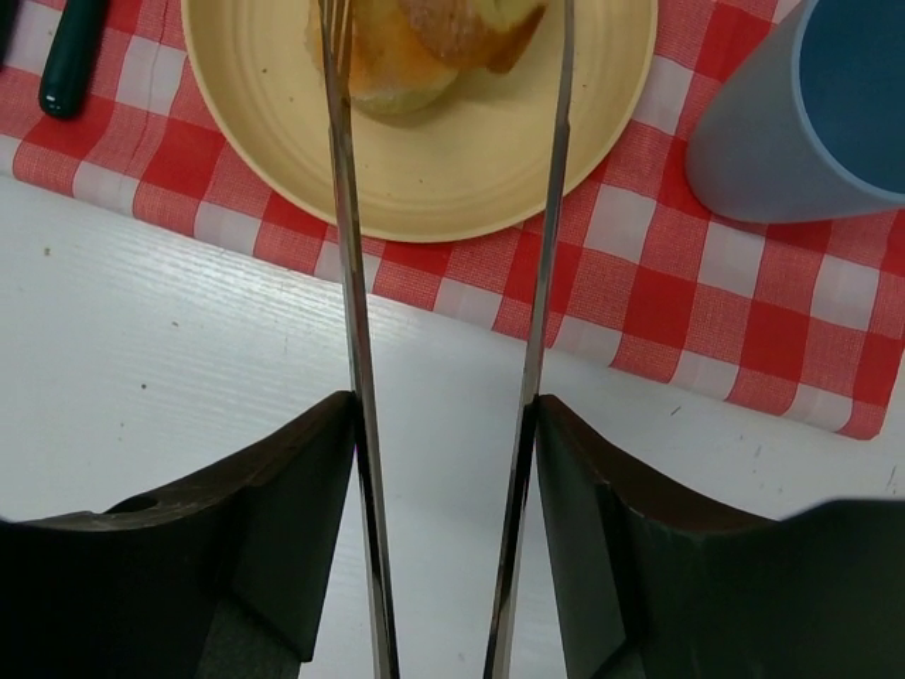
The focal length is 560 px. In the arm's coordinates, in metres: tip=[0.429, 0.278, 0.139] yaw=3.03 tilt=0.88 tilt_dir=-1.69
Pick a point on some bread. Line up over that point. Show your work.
Bread: at (398, 77)
Where the gripper would land: (453, 376)
Offset right in the image ≈ -0.022 m
Offset up in the image ≈ 0.123 m
Image right, in the arm's axes = (cos(yaw), sin(yaw)) = (cos(3.03), sin(3.03)) = (-0.994, 0.111)
Image up, in the arm's axes = (-sin(yaw), cos(yaw)) = (-0.111, -0.994)
Move = offset right × image right + offset up × image up = -0.022 × (-0.994, 0.111) + 0.123 × (-0.111, -0.994) = (0.008, -0.125) m
Target = tip + move = (0.429, 0.278) + (0.008, -0.125) = (0.437, 0.153) m
Length of the move = √(0.008² + (-0.125)²) = 0.125 m
Lined up before moving (within 0.02 m)? 0.125 ≥ 0.02, so no
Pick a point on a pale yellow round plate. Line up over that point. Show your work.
Pale yellow round plate: at (454, 170)
Where the gripper would land: (453, 376)
Offset right in the image ≈ 0.000 m
Offset up in the image ≈ 0.095 m
Image right, in the arm's axes = (cos(yaw), sin(yaw)) = (cos(3.03), sin(3.03)) = (-0.994, 0.111)
Image up, in the arm's axes = (-sin(yaw), cos(yaw)) = (-0.111, -0.994)
Move = offset right × image right + offset up × image up = 0.000 × (-0.994, 0.111) + 0.095 × (-0.111, -0.994) = (-0.011, -0.094) m
Target = tip + move = (0.429, 0.278) + (-0.011, -0.094) = (0.418, 0.184) m
Length of the move = √((-0.011)² + (-0.094)²) = 0.095 m
Lined up before moving (within 0.02 m)? 0.095 ≥ 0.02, so no
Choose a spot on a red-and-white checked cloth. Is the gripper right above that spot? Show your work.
Red-and-white checked cloth: at (771, 318)
Where the gripper would land: (453, 376)
Offset right in the image ≈ 0.150 m
Offset up in the image ≈ 0.028 m
Image right, in the arm's axes = (cos(yaw), sin(yaw)) = (cos(3.03), sin(3.03)) = (-0.994, 0.111)
Image up, in the arm's axes = (-sin(yaw), cos(yaw)) = (-0.111, -0.994)
Move = offset right × image right + offset up × image up = 0.150 × (-0.994, 0.111) + 0.028 × (-0.111, -0.994) = (-0.152, -0.011) m
Target = tip + move = (0.429, 0.278) + (-0.152, -0.011) = (0.277, 0.267) m
Length of the move = √((-0.152)² + (-0.011)²) = 0.152 m
Lined up (within 0.02 m)? 0.152 ≥ 0.02, so no
